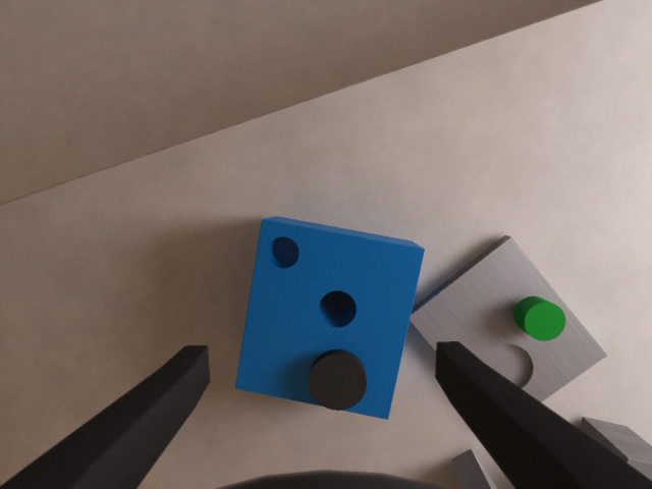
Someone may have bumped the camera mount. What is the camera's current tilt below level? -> 83 degrees
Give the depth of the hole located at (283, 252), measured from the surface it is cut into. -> 1.7 centimetres
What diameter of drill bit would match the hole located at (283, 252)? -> 2.2 centimetres
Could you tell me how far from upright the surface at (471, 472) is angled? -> 0 degrees
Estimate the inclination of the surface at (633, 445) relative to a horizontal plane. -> 90 degrees
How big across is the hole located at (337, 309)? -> 2.7 centimetres
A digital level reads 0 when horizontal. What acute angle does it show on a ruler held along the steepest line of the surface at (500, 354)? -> 0 degrees
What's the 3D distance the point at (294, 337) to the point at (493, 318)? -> 16.2 centimetres
